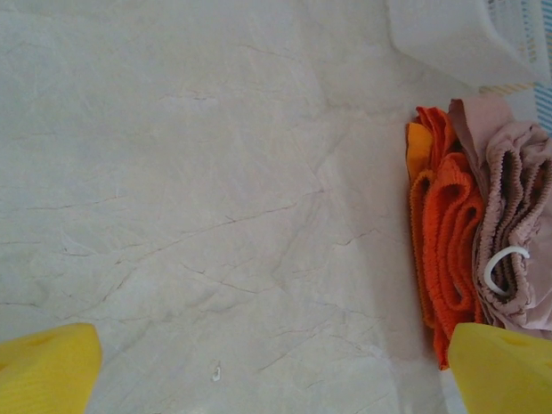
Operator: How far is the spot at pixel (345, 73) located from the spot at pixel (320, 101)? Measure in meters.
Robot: Around 0.058 m
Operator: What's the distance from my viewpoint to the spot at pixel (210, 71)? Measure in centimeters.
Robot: Around 22.7 cm
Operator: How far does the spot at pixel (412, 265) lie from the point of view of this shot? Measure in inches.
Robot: Around 15.1 in
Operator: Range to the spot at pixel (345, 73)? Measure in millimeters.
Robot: Around 338 mm
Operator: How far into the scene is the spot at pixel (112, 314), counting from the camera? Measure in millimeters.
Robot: Around 168 mm
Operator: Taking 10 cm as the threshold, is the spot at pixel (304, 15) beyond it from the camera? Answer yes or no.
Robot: Yes
